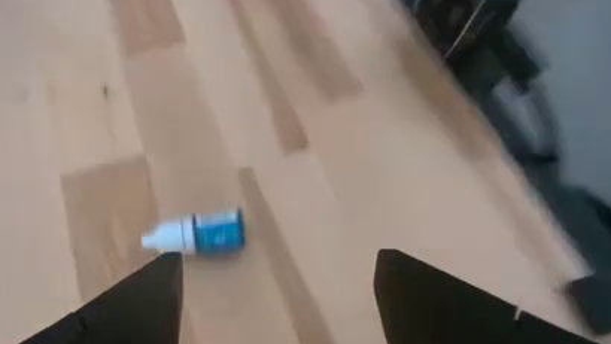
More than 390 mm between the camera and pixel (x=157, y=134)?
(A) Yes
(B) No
(B) No
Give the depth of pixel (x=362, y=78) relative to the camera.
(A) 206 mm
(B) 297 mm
(B) 297 mm
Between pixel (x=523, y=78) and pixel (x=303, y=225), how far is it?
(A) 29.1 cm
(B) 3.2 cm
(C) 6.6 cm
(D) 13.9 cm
(D) 13.9 cm
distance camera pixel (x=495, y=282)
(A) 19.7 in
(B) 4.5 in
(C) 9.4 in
(C) 9.4 in
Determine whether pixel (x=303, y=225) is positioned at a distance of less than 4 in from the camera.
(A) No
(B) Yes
(A) No
